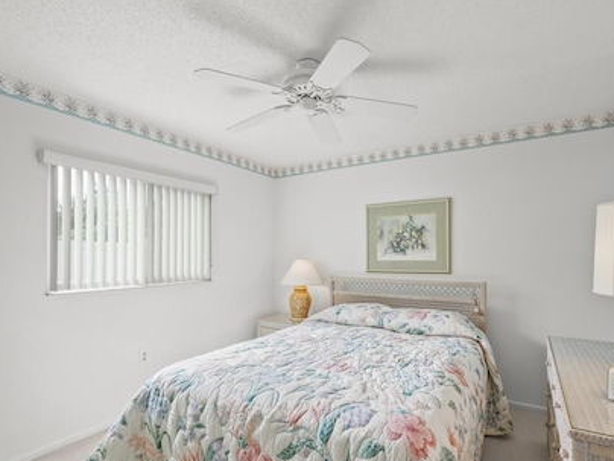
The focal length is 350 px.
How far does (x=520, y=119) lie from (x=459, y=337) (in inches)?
73.6

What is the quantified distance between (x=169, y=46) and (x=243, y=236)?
2.43 metres

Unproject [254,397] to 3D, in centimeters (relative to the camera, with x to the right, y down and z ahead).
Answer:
(-24, 80, 163)

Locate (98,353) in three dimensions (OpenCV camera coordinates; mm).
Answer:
(-1614, 976, 2808)

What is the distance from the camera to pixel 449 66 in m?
2.06

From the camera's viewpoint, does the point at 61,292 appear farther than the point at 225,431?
Yes

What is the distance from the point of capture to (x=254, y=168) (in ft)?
14.2

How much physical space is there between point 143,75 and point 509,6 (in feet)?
6.81

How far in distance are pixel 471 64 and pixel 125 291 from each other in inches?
121

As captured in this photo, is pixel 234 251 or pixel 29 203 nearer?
pixel 29 203

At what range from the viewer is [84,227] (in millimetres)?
2808

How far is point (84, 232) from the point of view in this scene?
2808 mm

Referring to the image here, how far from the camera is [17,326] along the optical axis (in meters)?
2.42

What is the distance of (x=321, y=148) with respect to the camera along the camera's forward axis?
3.70m

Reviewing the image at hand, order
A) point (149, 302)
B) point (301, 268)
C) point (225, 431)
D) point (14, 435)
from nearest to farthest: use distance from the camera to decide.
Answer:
1. point (225, 431)
2. point (14, 435)
3. point (149, 302)
4. point (301, 268)

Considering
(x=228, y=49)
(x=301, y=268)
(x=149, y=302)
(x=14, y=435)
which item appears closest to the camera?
(x=228, y=49)

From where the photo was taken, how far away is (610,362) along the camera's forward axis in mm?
1732

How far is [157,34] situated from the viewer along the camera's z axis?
6.17 ft

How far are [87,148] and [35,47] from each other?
2.86ft

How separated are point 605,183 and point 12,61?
165 inches

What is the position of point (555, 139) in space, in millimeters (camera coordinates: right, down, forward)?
(2137, -771, 2845)

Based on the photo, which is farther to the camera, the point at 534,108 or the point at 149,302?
the point at 149,302

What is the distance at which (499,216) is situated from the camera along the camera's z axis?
306cm
